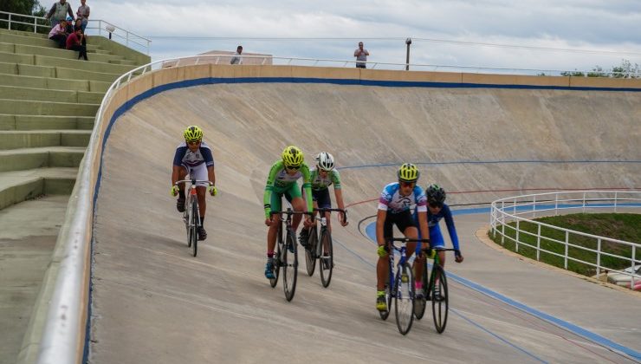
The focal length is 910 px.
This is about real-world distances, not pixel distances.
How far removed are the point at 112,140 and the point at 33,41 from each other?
36.0ft

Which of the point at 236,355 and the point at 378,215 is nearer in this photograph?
the point at 236,355

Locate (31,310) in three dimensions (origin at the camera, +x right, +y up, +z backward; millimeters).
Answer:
(-1992, -887, -6285)

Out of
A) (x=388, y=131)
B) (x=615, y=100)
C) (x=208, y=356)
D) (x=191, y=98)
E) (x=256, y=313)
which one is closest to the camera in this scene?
(x=208, y=356)

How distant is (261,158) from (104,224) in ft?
49.8

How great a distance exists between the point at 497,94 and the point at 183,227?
30267mm

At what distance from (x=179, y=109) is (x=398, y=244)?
300 inches

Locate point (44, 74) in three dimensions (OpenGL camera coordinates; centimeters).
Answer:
(-667, 259, -2205)

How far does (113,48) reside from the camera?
29.7 m

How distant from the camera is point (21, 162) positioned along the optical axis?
46.8ft

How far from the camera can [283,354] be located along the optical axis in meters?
6.79

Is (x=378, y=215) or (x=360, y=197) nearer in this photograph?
(x=378, y=215)

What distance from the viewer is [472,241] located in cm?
2320

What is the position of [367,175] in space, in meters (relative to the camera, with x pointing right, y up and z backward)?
(1.54, 0.21, -29.77)

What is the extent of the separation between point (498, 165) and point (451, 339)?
87.7ft

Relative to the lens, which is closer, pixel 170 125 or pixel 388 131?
pixel 170 125

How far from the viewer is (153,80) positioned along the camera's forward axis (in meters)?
24.6

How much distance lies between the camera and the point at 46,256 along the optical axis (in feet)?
26.8

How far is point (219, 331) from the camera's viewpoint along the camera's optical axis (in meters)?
6.94

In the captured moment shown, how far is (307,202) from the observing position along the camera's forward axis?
9.64 m

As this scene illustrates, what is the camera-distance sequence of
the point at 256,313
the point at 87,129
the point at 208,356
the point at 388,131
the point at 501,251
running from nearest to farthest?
the point at 208,356, the point at 256,313, the point at 87,129, the point at 501,251, the point at 388,131

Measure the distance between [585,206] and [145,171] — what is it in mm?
22052

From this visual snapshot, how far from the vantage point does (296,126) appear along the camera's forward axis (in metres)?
30.5
